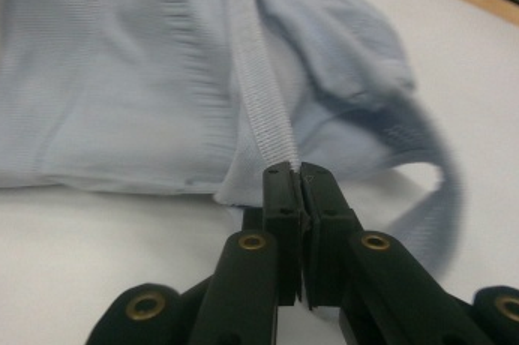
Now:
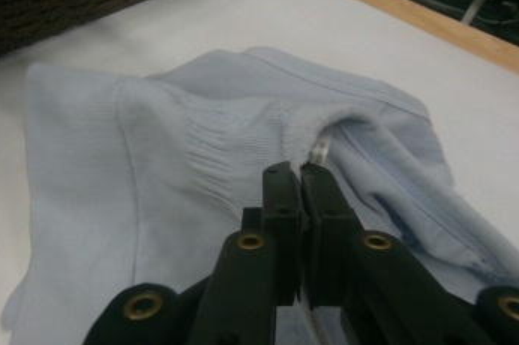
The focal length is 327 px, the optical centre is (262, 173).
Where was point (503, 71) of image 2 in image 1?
[489, 15]
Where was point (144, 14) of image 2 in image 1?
out of view
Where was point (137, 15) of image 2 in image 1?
out of view
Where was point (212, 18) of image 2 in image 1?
out of view
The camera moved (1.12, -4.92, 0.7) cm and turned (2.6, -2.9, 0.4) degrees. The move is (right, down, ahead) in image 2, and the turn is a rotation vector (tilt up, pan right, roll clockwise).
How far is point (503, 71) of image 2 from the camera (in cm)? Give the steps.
Match in image 1: (489, 15)
Lens distortion: small
With the camera's turn undone = (489, 15) rotated by (-2.6, 2.9, -0.4) degrees = (508, 26)
Parallax in y = 26 - 71 = -45 px
Pixels from centre = 26 - 173 = -147 px
Depth = (focal length * move down - pixels from centre * move ahead) / parallax = (327 * (-4.92) - (-147) * 0.7) / (-45) = (-1608.84 - (-102.9)) / (-45) = -1505.94 / (-45) = 33.5 cm
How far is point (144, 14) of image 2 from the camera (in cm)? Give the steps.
Match in image 1: out of view, so can't triangulate
Depth ≈ 33.9 cm
